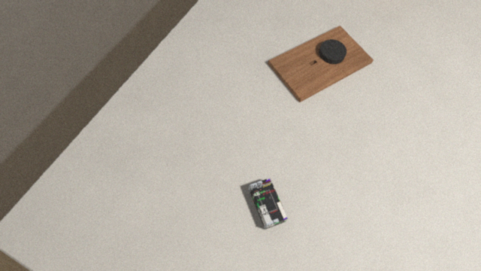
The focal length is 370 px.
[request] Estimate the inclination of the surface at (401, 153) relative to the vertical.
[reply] approximately 90 deg
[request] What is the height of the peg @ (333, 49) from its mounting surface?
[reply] approximately 10 millimeters
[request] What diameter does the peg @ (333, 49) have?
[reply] approximately 41 millimeters
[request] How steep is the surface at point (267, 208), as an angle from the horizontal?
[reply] approximately 0 deg
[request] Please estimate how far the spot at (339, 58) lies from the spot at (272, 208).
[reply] approximately 261 millimeters
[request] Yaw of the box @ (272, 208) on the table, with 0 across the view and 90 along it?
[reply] approximately 69 deg
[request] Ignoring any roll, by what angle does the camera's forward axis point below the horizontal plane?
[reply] approximately 62 deg
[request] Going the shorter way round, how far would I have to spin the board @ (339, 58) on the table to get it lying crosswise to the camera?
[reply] approximately 33 deg
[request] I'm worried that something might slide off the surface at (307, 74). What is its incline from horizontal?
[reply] approximately 0 deg
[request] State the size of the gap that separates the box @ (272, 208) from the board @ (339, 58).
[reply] approximately 135 millimeters
